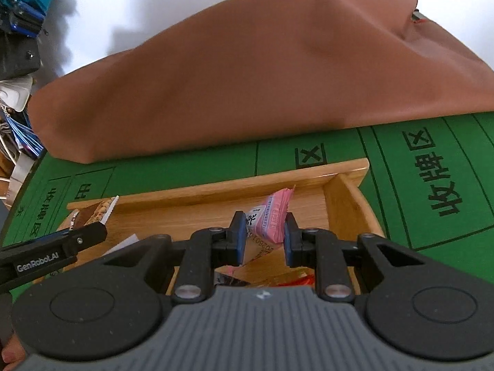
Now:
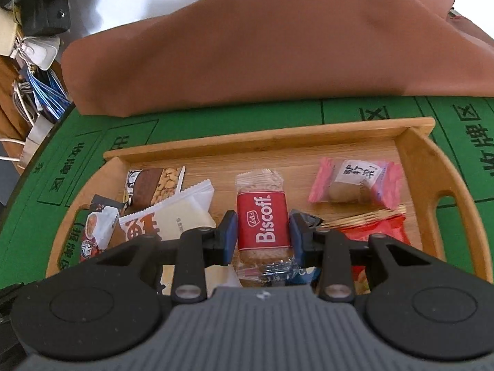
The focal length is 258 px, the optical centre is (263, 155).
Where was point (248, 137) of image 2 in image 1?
[178, 193]
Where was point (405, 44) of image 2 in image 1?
[347, 69]
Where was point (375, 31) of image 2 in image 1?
[314, 58]
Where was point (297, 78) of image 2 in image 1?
[231, 122]
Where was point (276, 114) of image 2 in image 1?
[213, 161]
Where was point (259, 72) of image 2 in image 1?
[196, 118]
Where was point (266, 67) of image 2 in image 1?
[202, 112]
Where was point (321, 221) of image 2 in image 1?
[237, 279]
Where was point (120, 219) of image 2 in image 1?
hidden
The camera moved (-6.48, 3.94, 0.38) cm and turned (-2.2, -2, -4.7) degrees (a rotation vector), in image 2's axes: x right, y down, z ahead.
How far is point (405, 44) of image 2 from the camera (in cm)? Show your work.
In image 1: (347, 69)
Lens distortion: too large to triangulate
Estimated depth ≈ 27.2 cm
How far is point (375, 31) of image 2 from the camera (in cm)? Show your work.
In image 1: (314, 58)
Lens distortion: too large to triangulate
Estimated depth ≈ 29.2 cm
